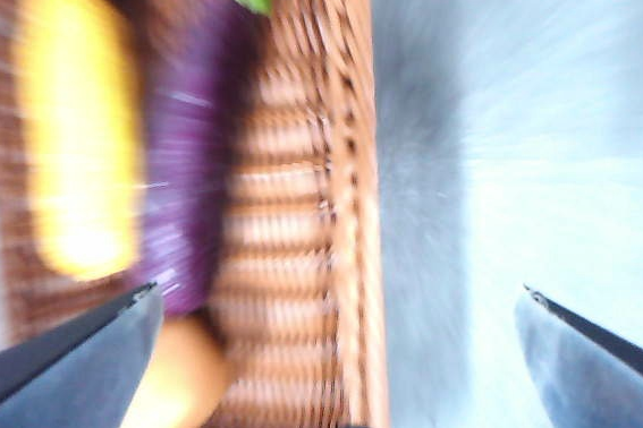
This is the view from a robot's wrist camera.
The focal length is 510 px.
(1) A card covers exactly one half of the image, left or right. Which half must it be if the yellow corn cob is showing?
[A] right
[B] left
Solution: [A] right
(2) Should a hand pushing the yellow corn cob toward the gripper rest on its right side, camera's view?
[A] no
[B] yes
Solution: [A] no
